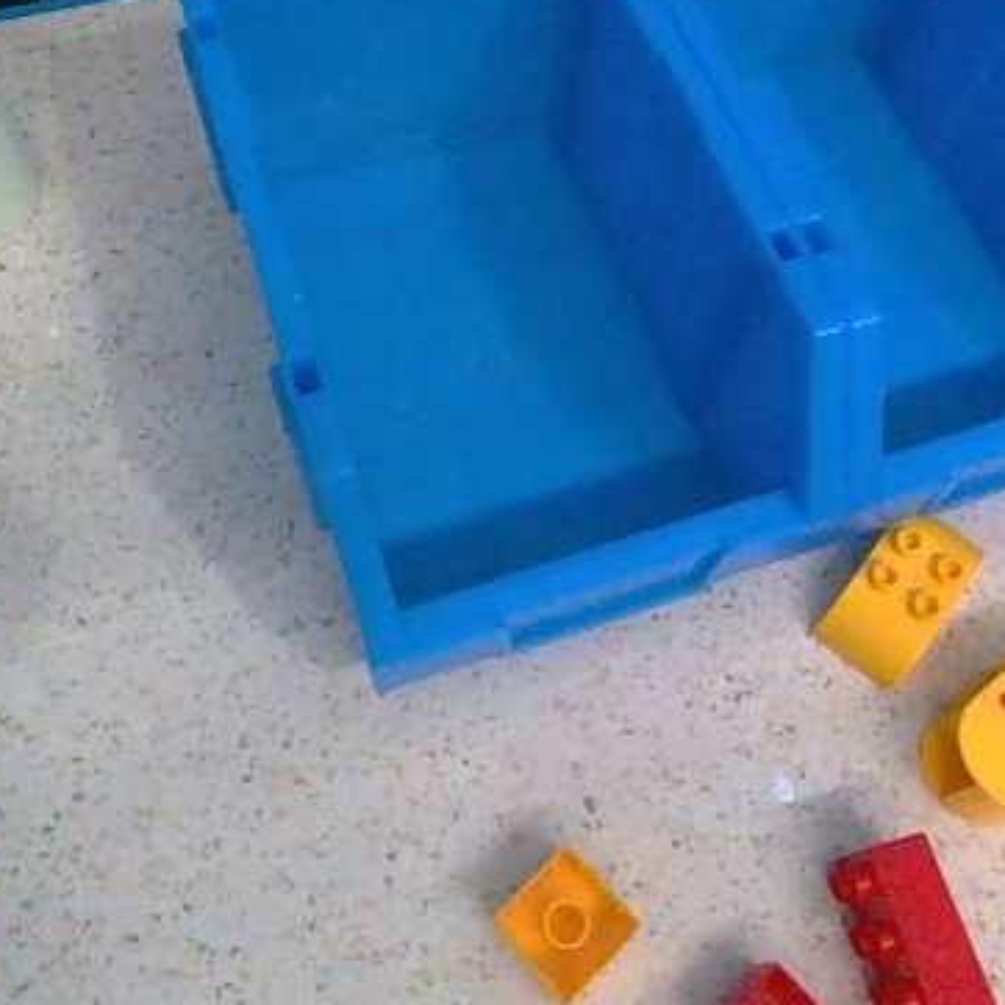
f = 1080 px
What's the minimum gripper opening that fits around the orange square lego at (564,920) (centimeters)? No need to be exact. Digits only.

3

The yellow block at (892,612) width (centimeters)? No need to be exact. Digits only.

3

Can u tell how long the yellow block at (892,612) is
I need it in centimeters. No need to be exact. Digits only.

6

Let me know the depth of the blue tray at (731,209). I need it in centimeters. No need to be exact. Digits only.

33

